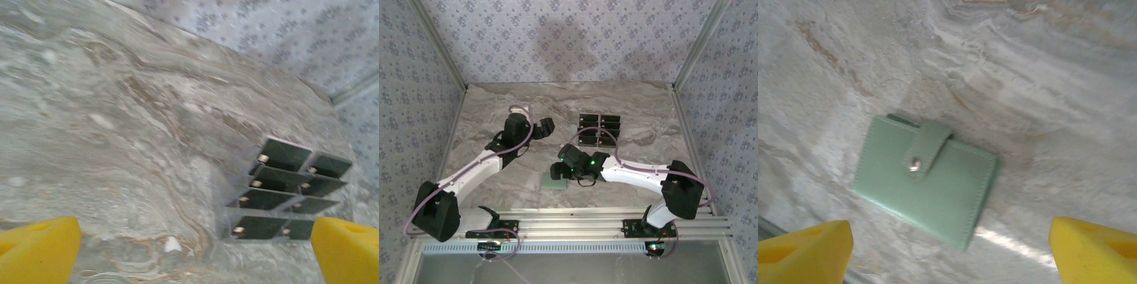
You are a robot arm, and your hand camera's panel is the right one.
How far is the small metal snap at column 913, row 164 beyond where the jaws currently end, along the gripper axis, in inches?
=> about 3.1 in
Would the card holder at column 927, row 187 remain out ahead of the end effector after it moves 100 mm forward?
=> nope
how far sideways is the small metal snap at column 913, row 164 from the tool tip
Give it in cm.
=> 2.6 cm left
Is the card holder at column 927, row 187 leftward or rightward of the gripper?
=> left
